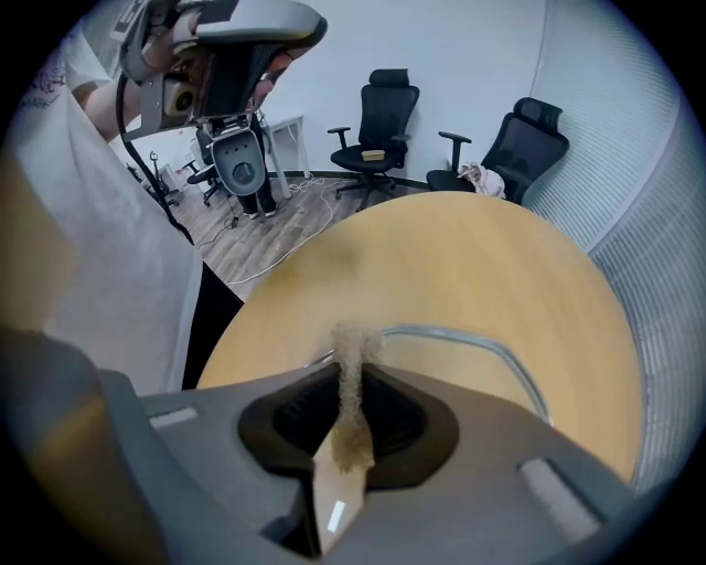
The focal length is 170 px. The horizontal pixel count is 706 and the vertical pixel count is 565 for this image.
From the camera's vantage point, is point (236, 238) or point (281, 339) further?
point (236, 238)

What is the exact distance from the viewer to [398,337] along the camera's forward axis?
0.16 m

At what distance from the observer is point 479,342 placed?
0.15 metres

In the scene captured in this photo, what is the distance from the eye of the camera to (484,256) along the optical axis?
0.21m

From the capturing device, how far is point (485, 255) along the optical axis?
0.21 metres

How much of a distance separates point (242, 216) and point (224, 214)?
1.178 feet

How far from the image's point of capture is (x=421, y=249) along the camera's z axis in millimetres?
217

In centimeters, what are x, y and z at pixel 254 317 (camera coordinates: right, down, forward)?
(-11.5, 4.0, 17.1)

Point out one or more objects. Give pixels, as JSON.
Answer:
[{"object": "thin tan sponge", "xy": [355, 343]}]

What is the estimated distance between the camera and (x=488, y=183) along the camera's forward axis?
0.79 metres

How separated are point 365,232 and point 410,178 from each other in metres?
1.89

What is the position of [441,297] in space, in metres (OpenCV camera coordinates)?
(0.100, 0.018, 0.180)

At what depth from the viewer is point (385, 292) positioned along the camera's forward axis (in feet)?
0.60

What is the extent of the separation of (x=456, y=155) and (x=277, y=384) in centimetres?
149.4

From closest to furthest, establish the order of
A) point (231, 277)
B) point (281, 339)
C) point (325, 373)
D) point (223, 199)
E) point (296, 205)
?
point (325, 373) → point (281, 339) → point (231, 277) → point (296, 205) → point (223, 199)

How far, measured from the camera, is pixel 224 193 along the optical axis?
191.1cm

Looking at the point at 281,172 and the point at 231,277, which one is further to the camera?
the point at 281,172

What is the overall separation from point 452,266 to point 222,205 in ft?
8.61
